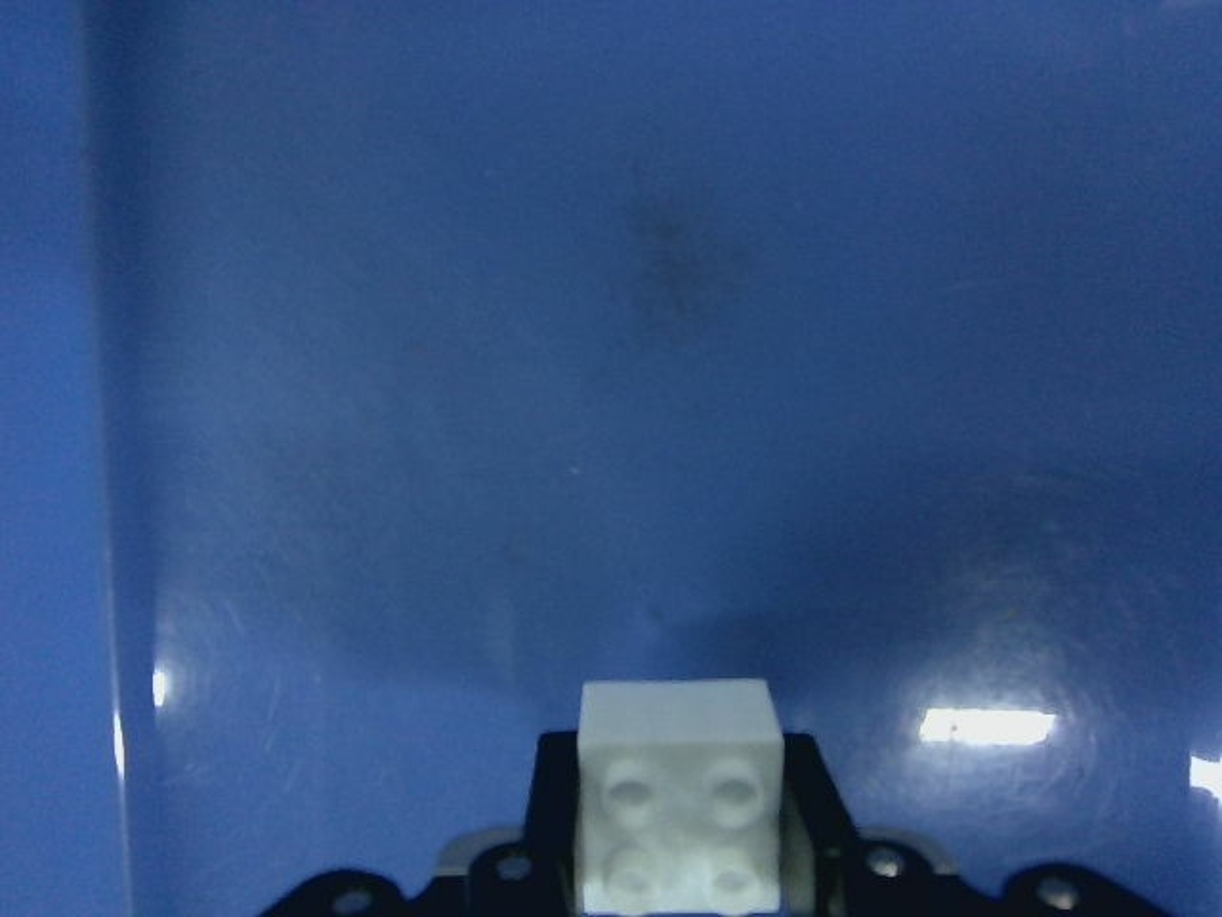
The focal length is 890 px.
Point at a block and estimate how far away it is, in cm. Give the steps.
Position in the image: (680, 759)
Edges: (581, 797), (779, 797)
Span in the image = 779 - 581 = 198 px
Actual span: about 3.1 cm
Distance = focal length * actual span / span in the image = 890 * 3.1 / 198 = 13.9 cm
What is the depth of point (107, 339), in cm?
17.1
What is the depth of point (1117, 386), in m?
0.161
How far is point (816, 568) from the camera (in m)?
0.167
